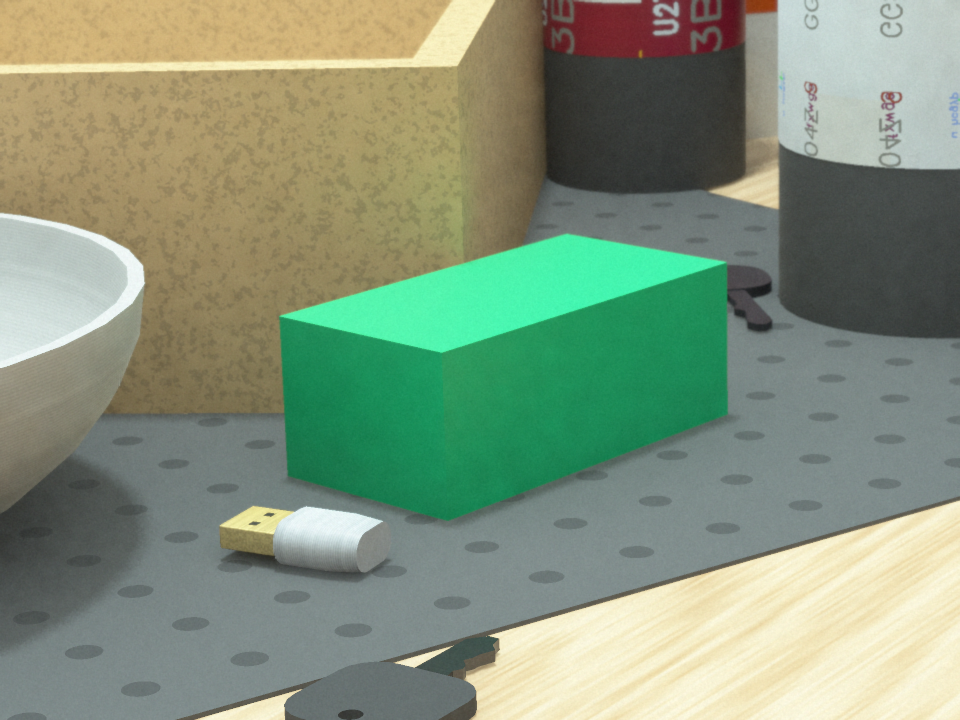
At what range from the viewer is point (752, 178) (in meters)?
0.803

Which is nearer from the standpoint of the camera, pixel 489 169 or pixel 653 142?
pixel 489 169

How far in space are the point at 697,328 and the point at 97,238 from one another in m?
0.124

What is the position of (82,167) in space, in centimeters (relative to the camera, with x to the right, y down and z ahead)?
(-8.4, -4.1, 57.2)

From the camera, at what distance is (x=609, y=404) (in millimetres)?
541

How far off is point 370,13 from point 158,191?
1.280 feet

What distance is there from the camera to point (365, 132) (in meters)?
0.564

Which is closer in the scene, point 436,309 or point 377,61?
point 436,309

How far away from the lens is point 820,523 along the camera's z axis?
0.503 m

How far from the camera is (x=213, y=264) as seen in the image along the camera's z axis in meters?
0.575

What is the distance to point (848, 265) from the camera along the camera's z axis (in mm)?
628

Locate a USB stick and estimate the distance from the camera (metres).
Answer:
[310,538], 0.484 metres

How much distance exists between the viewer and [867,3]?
0.608 metres

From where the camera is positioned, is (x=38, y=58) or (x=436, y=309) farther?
(x=38, y=58)

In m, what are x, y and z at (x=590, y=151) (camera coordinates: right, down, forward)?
(0.032, -0.061, 0.785)

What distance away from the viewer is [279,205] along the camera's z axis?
570 millimetres

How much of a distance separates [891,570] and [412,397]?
0.096 metres

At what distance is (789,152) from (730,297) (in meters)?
0.040
